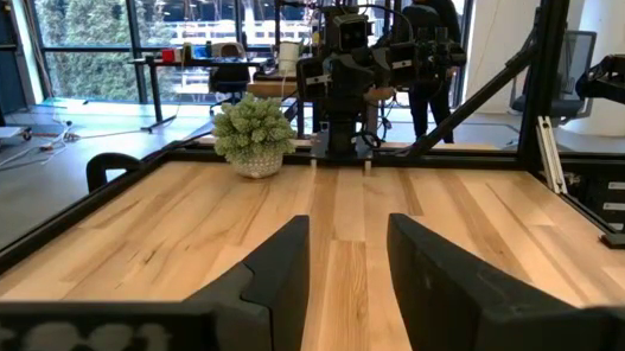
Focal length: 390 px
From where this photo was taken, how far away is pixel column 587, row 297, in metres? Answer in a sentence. Looking through the camera, pixel column 587, row 297 is about 0.389 metres away.
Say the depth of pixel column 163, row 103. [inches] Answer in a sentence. Measured from the camera, pixel column 163, row 103 is 171.9 inches away.
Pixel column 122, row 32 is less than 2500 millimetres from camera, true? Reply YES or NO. NO
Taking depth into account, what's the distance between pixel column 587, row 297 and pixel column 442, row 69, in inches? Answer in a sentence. The actual distance between pixel column 587, row 297 and pixel column 442, row 69 is close to 14.8 inches.
